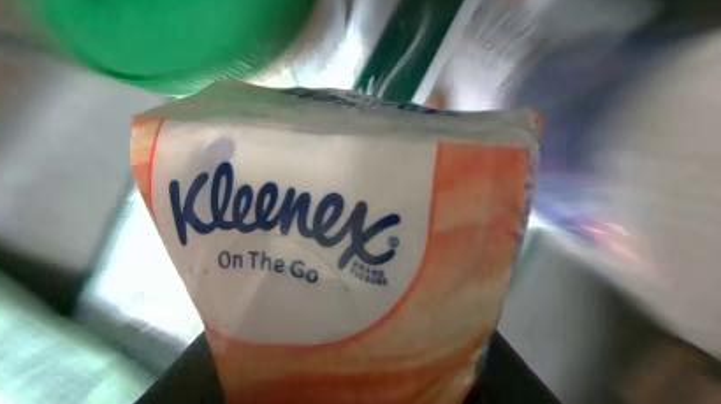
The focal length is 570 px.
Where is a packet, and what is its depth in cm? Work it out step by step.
Pixel: (338, 199)
Endpoints: (170, 258), (507, 286)
Size in pixels = sqrt((507 - 170)**2 + (286 - 258)**2) = 338 px
Physical size ~ 4.0 cm
Distance from the camera = focal length * physical size / size in pixels = 570 * 4.0 / 338 = 6.7 cm
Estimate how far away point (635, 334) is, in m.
0.21
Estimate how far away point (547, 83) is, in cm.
18.7
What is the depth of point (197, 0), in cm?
12.2
